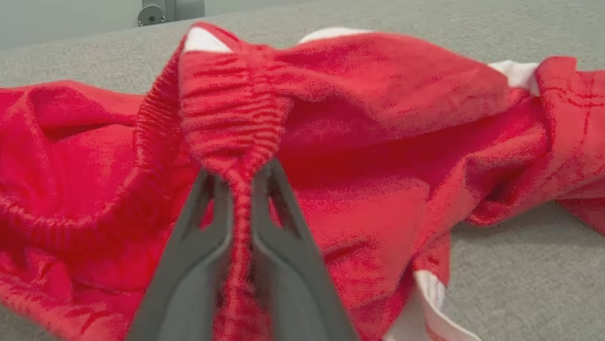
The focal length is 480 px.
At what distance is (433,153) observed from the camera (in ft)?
0.530

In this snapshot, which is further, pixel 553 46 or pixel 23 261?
pixel 553 46

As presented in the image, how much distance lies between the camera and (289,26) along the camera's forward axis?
0.324 meters

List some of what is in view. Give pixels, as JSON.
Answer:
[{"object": "ribbed red waistband", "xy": [230, 102]}]

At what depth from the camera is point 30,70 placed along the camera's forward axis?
24.4 cm

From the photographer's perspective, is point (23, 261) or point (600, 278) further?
point (600, 278)

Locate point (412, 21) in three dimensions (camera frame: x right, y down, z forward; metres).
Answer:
(0.078, -0.107, 0.356)

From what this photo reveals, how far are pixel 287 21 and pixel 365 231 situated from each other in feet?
0.761

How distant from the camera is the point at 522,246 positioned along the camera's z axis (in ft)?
0.684

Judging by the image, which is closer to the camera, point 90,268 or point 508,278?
point 90,268

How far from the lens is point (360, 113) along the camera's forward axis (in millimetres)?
138

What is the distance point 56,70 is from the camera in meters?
0.246

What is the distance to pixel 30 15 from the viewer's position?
0.477 m

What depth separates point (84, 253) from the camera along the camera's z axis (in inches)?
5.56

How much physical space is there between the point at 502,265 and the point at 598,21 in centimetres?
28.8

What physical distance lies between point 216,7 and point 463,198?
0.509 meters

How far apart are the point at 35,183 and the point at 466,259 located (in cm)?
16.0

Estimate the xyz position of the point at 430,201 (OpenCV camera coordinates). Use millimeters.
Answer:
(40, 10, 159)
